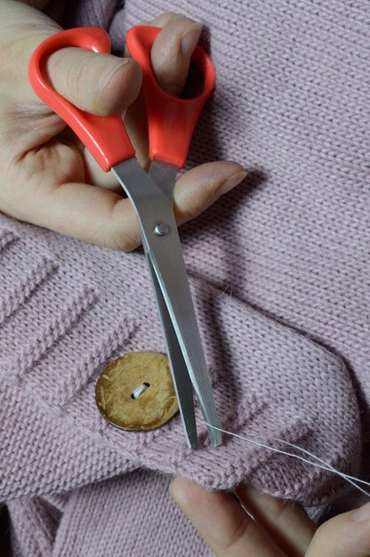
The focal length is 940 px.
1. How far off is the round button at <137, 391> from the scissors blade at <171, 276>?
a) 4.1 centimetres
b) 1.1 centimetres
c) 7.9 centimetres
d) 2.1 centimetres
a
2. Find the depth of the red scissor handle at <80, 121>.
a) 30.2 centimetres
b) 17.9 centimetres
a
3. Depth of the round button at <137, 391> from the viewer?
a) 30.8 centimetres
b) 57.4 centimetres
a
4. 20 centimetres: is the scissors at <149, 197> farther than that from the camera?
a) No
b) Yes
b
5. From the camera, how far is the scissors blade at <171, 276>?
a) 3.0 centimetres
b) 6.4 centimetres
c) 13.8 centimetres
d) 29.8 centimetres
d
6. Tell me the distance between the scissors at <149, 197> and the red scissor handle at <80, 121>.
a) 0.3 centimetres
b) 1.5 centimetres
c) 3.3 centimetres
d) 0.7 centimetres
c
